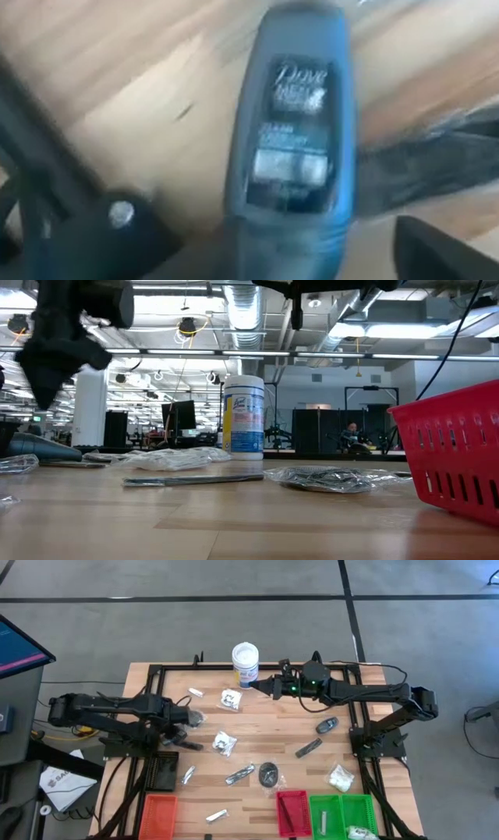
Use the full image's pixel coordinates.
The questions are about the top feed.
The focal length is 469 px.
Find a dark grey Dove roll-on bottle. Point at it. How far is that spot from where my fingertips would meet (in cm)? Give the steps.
Where the fingertips would meet: pixel (327, 237), depth ≈ 11.0 cm
Dark grey Dove roll-on bottle: pixel (291, 159), depth ≈ 15.3 cm
Ahead = object depth − fingertip depth = 15.3 − 11.0 = 4.3 cm
Right of the fingertips ≈ -0.8 cm
Down from the fingertips ≈ -1.8 cm
Distance = √(ahead² + right² + down²) = √(4.3² + (-0.8)² + (-1.8)²) = 4.7 cm
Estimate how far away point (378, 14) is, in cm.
17.1
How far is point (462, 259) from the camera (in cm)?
8.2
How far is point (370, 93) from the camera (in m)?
0.180
